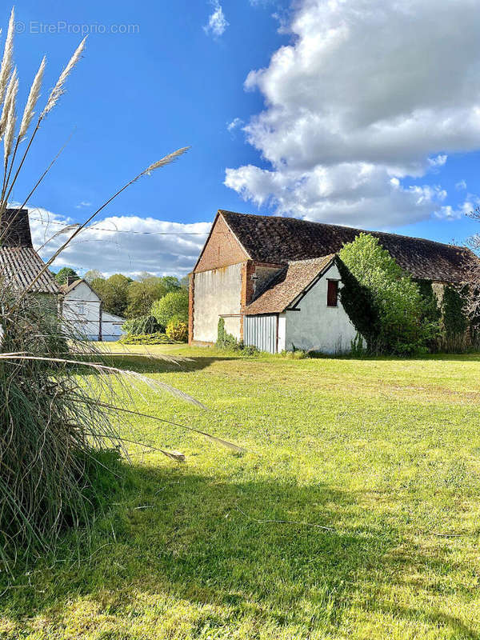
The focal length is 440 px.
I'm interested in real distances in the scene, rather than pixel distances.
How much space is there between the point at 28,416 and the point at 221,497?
174 cm

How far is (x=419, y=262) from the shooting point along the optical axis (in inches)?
1156

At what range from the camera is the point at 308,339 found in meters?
20.5

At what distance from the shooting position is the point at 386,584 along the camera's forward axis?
2471 millimetres

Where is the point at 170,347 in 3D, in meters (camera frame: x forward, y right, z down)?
(29.48, -4.65, 1.85)

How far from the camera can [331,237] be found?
89.9 feet

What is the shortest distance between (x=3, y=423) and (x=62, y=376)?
0.53 metres

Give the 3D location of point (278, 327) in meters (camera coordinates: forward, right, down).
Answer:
(20.61, 1.78, 0.36)

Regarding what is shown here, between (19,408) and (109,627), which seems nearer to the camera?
(109,627)

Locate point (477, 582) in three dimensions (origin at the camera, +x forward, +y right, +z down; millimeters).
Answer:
(2545, 1375, 1518)

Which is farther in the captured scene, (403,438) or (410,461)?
(403,438)

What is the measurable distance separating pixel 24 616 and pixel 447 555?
248 centimetres

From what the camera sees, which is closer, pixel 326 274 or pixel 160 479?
pixel 160 479

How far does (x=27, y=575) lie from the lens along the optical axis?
95.2 inches

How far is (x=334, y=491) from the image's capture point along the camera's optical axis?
3779mm

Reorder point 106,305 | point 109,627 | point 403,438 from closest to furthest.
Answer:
point 109,627
point 403,438
point 106,305

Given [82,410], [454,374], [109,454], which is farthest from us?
[454,374]

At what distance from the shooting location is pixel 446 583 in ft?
8.25

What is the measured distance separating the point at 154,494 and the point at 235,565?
122 centimetres

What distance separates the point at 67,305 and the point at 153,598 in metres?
2.01

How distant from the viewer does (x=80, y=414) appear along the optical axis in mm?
3039

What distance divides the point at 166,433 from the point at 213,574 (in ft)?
11.0

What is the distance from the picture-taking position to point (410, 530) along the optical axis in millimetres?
3135
